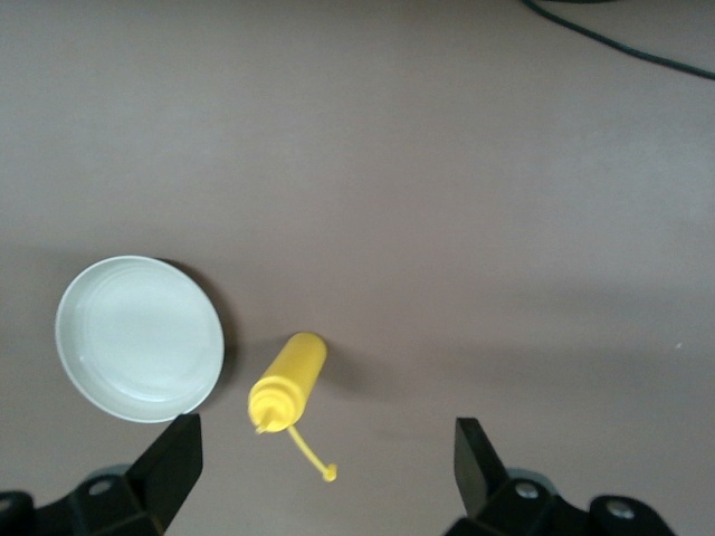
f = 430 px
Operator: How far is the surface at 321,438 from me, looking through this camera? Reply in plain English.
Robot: About 51.7 cm from the camera.
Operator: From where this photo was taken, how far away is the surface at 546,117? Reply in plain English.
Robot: That's 43.8 cm.
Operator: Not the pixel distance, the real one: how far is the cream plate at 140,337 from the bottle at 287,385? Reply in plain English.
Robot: They're about 24.6 cm apart.
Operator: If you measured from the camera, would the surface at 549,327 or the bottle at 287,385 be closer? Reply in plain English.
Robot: The bottle at 287,385, it seems.
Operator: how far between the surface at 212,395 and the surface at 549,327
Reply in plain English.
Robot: I'd say 39.8 cm.
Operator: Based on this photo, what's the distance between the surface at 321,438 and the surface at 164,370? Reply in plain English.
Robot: 20.3 cm
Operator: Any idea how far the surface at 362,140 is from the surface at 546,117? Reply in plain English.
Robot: Around 19.0 cm, point to point.
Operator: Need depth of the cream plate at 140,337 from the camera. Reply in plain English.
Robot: It's 50.8 cm away.
